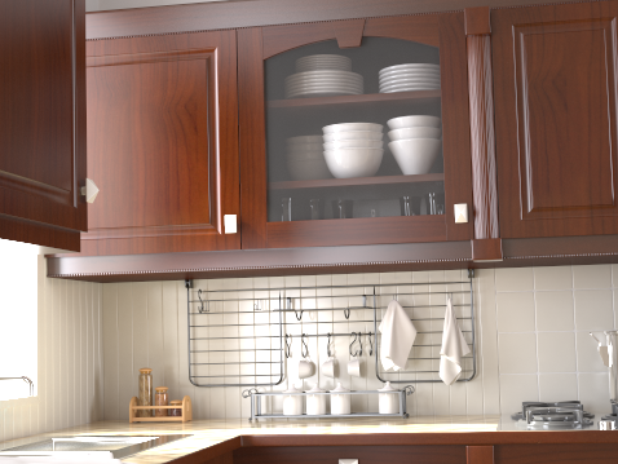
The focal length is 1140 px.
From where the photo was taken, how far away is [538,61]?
10.1 ft

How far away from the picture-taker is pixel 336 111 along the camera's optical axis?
318 centimetres

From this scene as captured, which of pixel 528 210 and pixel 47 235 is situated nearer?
pixel 47 235

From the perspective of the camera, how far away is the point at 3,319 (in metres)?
3.25

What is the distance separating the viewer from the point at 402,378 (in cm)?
354

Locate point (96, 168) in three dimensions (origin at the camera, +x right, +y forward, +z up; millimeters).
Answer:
(-612, 3298, 183)

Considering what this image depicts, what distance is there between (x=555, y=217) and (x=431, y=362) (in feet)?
2.33

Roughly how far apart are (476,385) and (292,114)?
3.34 ft

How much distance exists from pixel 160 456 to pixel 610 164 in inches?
55.7

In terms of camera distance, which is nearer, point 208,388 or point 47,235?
point 47,235

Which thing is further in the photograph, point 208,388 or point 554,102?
point 208,388

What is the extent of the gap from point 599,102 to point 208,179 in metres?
1.09

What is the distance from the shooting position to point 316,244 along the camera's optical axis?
3156 millimetres

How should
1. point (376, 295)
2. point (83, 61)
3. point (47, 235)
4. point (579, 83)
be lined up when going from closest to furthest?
point (47, 235)
point (83, 61)
point (579, 83)
point (376, 295)

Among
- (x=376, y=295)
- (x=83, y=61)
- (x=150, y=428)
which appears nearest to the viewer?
(x=83, y=61)

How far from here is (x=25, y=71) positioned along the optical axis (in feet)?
7.09

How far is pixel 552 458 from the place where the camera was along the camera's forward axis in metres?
2.87

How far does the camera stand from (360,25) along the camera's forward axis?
3.18 meters

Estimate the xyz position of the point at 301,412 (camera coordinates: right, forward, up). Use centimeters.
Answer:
(-2, 348, -55)

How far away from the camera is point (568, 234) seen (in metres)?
3.03

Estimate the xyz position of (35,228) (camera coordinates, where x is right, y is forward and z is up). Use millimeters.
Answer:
(-530, 2219, 8)

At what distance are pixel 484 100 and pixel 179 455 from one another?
4.17 feet

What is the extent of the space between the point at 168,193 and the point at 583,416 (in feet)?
4.35
